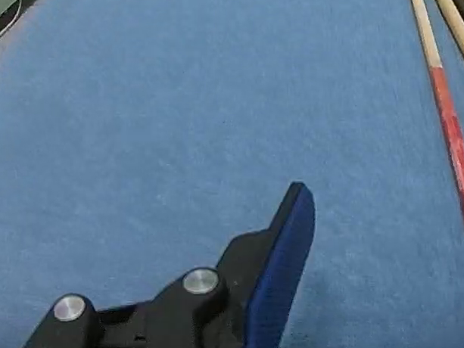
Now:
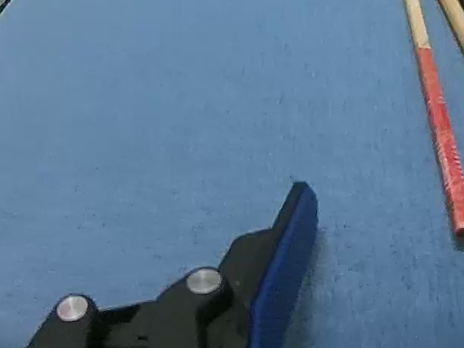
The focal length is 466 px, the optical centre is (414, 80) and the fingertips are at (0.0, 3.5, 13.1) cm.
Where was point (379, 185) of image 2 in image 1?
[401, 184]
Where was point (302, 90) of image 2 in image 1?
[326, 101]
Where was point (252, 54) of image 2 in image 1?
[278, 68]
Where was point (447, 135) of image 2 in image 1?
[459, 142]
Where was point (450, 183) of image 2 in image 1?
[463, 184]
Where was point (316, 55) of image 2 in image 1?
[338, 71]
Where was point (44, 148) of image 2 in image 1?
[79, 152]
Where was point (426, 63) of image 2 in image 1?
[439, 80]
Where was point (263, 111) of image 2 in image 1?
[290, 119]
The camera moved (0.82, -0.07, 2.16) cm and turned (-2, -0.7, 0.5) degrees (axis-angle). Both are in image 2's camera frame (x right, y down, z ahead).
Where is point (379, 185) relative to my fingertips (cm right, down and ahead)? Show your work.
Same point in image 1: (401, 184)
Lens distortion: small
Corrected for the turn = (401, 184) rotated by (2, 0.7, -0.5) degrees = (408, 167)
Disparity in x = 408 - 379 = 29 px
Pixels from centre = 408 - 414 = -6 px
Depth = (focal length · move right - pixels from centre · move ahead) / disparity = (466 · 0.82 - (-6) · 2.16) / 29 = (382.12 - (-12.96)) / 29 = 395.08 / 29 = 13.6 cm
Right of the camera = (x - centre x) · depth / focal length = (379 - 414) · 13.6 / 466 = -1.0 cm
Down from the camera = (y - centre y) · depth / focal length = (185 - 80) · 13.6 / 466 = 3.1 cm
Offset = (right, down, depth) - fingertips = (-1.0, 3.1, 13.6) - (0.0, 3.5, 13.1) = (-1.0, -0.4, 0.5) cm
Between the fingers? maybe
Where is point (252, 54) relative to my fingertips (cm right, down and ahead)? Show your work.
Same point in image 1: (278, 68)
Lens distortion: too large to triangulate
Estimated depth ≈ 18.5 cm
Right of the camera ≈ -6.8 cm
Down from the camera ≈ -1.1 cm
Offset = (right, down, depth) - fingertips = (-6.8, -1.1, 18.5) - (0.0, 3.5, 13.1) = (-6.8, -4.6, 5.4) cm
Between the fingers? no
